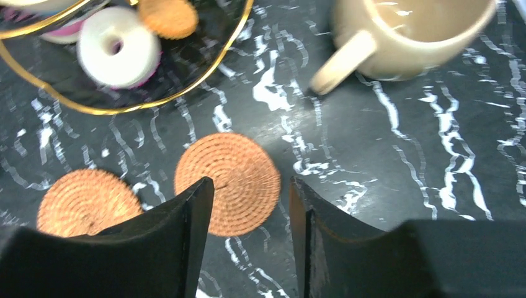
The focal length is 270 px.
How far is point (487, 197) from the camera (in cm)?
24.8
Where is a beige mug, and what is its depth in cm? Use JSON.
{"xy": [399, 36], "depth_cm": 16.5}
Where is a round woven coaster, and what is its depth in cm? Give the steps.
Pixel: (225, 156)
Opposite edges: (195, 142), (262, 222)
Apparent size = sqrt((262 - 195)^2 + (222 - 142)^2) = 104 px
Real size: about 9.9 cm
Distance from the camera = focal length * real size / apparent size = 270 * 9.9 / 104 = 25.7 cm
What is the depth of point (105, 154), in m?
0.27
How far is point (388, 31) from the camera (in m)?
0.17
